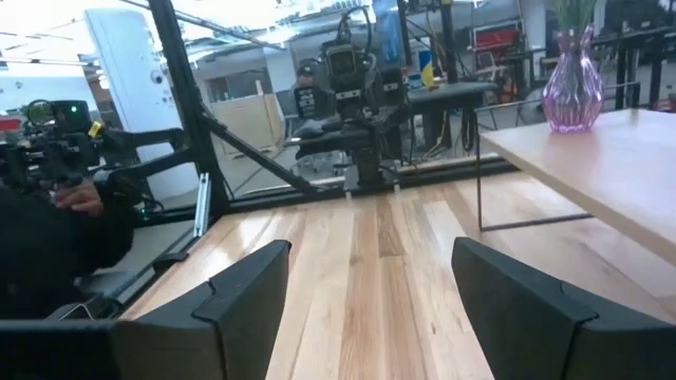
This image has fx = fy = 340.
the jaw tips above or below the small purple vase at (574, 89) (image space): below
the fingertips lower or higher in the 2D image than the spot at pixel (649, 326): higher
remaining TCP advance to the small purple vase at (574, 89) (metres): 0.297
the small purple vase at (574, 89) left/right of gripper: right
